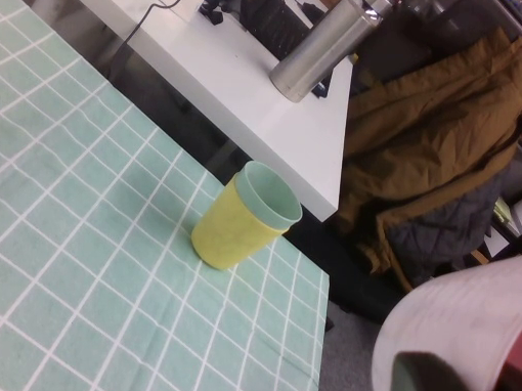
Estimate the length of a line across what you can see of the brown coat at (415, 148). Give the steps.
True size ~ 66.0 cm
Edge pixels: (346, 233), (506, 37)
Size in pixels = sqrt((506 - 346)**2 + (233 - 37)**2) = 253 px
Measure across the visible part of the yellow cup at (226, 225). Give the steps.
True size ~ 6.3 cm
Edge pixels: (209, 208), (253, 252)
Size in pixels = sqrt((253 - 209)**2 + (252 - 208)**2) = 62 px
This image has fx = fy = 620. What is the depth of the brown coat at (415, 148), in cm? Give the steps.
Depth = focal length * true size / size in pixels = 620 * 66.0 / 253 = 161.7 cm
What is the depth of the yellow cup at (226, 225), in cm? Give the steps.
Depth = focal length * true size / size in pixels = 620 * 6.3 / 62 = 63.0 cm
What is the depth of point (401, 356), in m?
0.113
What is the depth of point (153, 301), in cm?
54.6
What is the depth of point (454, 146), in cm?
163.2
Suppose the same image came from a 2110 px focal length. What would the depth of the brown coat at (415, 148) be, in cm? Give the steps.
Depth = focal length * true size / size in pixels = 2110 * 66.0 / 253 = 550.4 cm
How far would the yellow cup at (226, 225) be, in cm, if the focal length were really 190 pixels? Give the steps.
Depth = focal length * true size / size in pixels = 190 * 6.3 / 62 = 19.3 cm
